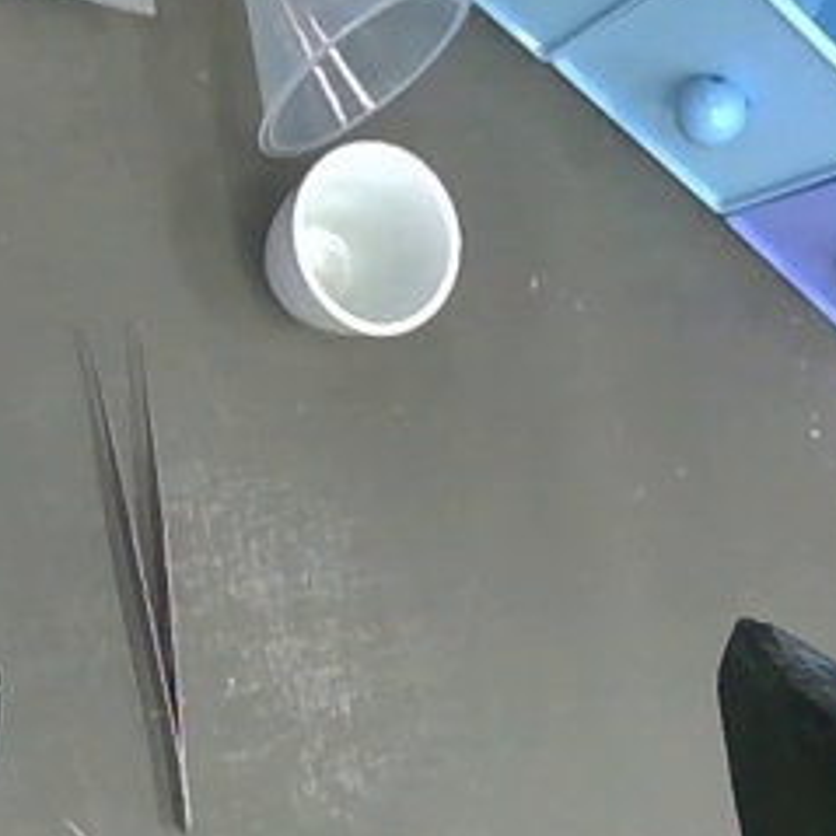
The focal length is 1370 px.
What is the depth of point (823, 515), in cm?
43.1
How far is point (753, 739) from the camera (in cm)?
13.5
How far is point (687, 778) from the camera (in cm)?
40.1
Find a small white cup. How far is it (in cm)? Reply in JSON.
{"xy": [365, 236], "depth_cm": 34.6}
